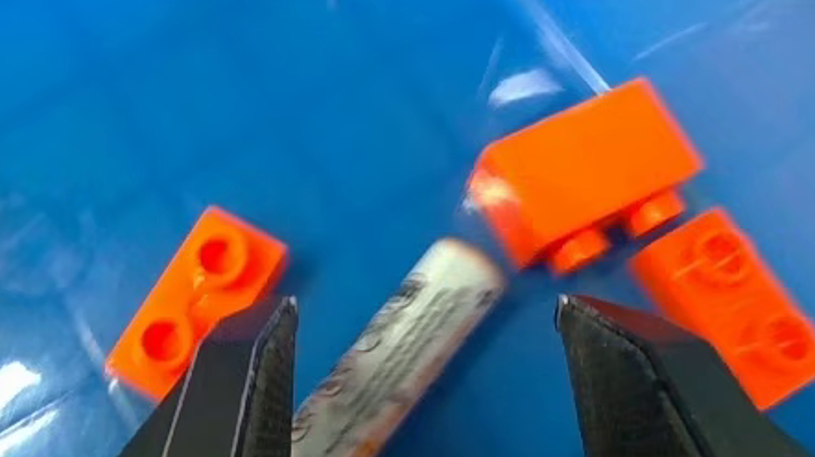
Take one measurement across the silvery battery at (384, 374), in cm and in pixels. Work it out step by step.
Physical size ≈ 1.4 cm
Edge pixels: (351, 349), (417, 400)
Size in the image = √((417 − 351)² + (400 − 349)²) = 83 px
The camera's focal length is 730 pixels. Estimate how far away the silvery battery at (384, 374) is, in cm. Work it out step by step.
Distance = focal length × physical size / size in the image = 730 × 1.4 / 83 = 12.3 cm
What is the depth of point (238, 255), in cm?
13.0
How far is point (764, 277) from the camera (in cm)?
12.7
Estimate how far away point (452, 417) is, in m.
0.131
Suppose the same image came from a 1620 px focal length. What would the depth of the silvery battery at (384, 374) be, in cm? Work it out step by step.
Distance = focal length × physical size / size in the image = 1620 × 1.4 / 83 = 27.3 cm
